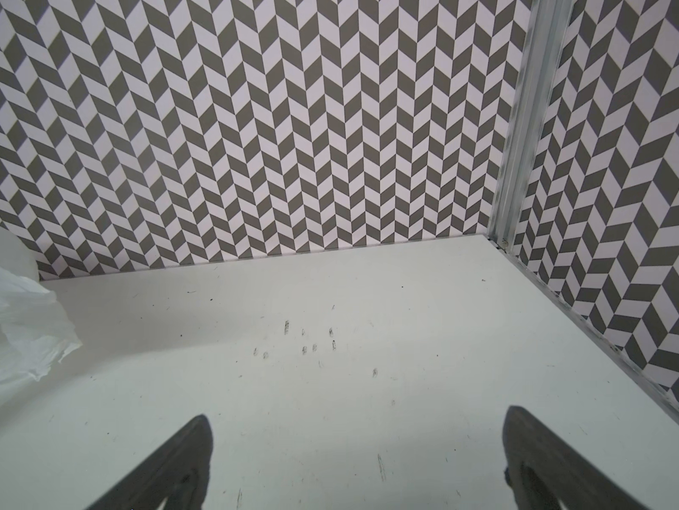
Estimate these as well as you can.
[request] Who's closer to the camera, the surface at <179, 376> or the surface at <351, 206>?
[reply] surface at <179, 376>
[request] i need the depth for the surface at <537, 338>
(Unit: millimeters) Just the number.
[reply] 290
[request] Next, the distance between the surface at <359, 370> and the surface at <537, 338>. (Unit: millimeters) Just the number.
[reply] 181
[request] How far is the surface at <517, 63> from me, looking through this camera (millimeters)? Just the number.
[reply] 395
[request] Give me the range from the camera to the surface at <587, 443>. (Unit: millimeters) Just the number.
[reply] 208
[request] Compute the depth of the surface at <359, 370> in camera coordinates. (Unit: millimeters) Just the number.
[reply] 266
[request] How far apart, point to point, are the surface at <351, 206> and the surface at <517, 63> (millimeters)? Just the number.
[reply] 287
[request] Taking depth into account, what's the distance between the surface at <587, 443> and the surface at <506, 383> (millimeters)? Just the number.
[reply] 58
